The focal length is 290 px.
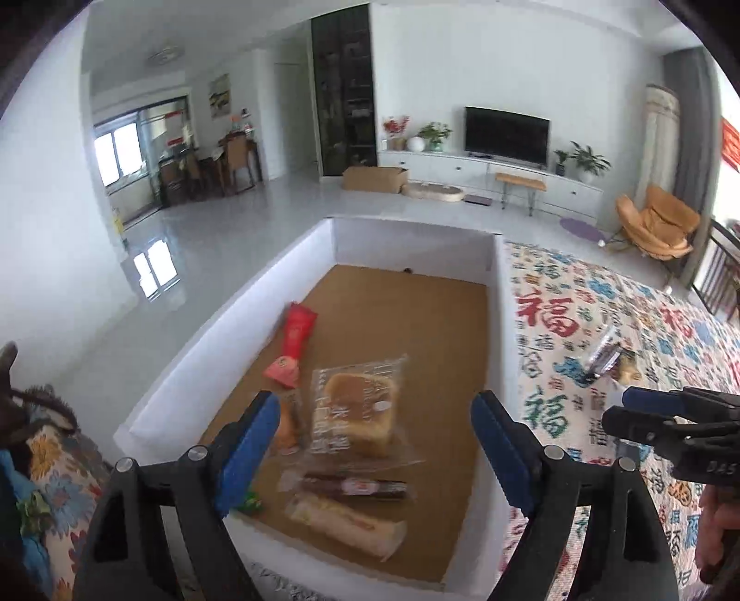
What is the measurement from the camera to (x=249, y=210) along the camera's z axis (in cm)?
277.8

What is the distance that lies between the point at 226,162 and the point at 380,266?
3.77 metres

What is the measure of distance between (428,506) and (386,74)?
338.2 centimetres

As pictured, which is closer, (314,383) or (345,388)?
(345,388)

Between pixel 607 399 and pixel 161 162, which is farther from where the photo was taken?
pixel 161 162

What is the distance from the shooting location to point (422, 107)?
2.35 meters

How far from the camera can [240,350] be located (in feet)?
1.04

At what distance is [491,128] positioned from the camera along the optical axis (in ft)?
7.15

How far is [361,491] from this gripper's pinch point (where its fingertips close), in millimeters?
143

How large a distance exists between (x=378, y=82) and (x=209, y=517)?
331.9 centimetres

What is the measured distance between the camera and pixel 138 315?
60.87 inches

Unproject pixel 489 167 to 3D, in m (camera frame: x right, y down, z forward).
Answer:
(1.113, -1.464, 2.329)

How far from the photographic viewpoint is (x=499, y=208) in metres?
2.31

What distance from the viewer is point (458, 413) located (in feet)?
0.93

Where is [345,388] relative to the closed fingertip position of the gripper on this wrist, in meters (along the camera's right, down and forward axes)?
(-0.026, 0.030, 0.128)

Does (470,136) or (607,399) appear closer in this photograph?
(607,399)

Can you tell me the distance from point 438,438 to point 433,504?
69mm

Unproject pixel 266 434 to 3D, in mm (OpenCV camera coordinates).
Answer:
(-37, 40, 87)

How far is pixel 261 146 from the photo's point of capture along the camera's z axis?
131.07 inches

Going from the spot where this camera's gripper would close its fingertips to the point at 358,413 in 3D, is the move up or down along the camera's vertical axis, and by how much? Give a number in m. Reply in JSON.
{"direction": "down", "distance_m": 0.046}

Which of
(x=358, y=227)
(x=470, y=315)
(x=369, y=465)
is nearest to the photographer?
(x=369, y=465)

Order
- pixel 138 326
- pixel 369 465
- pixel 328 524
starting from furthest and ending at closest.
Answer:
pixel 138 326
pixel 369 465
pixel 328 524

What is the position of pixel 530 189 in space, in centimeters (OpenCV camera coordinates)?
(148.3, -122.5, 221.1)

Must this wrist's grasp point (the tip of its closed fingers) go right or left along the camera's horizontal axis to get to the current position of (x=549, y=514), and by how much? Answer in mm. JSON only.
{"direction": "right", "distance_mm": 39}

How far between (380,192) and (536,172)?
157.4cm

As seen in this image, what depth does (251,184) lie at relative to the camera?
3508 millimetres

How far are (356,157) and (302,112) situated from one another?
1.36 metres
